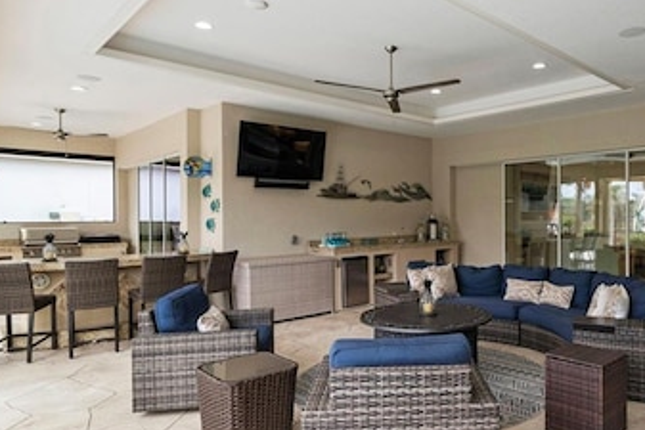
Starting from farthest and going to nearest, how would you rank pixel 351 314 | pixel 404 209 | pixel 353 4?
1. pixel 404 209
2. pixel 351 314
3. pixel 353 4

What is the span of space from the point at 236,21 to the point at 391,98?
4.91 ft

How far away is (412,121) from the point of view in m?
7.39

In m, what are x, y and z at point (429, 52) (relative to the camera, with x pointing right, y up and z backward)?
(1.13, 1.67, -4.99)

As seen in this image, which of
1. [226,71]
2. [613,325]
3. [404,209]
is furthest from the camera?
[404,209]

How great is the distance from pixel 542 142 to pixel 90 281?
6145 mm

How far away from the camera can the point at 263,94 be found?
20.6 feet

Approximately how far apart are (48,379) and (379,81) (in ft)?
14.8

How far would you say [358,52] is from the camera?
5.11 m

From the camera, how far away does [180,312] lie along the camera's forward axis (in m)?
3.99

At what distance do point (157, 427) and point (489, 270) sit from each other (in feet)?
12.3

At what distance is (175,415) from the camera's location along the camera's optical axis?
151 inches

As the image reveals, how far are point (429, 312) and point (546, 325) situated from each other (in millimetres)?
1275

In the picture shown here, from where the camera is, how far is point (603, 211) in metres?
6.56

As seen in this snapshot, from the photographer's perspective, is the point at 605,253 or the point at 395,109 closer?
the point at 395,109

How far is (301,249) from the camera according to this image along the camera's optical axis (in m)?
7.55

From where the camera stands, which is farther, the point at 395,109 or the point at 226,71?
the point at 226,71

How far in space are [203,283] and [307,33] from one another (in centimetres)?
314

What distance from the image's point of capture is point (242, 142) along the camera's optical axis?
268 inches

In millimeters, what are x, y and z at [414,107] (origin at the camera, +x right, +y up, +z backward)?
(1443, 1627, -7424)

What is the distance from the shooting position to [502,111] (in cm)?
671

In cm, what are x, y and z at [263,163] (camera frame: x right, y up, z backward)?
(-70, 69, -697)

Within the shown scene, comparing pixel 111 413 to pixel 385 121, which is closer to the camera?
pixel 111 413
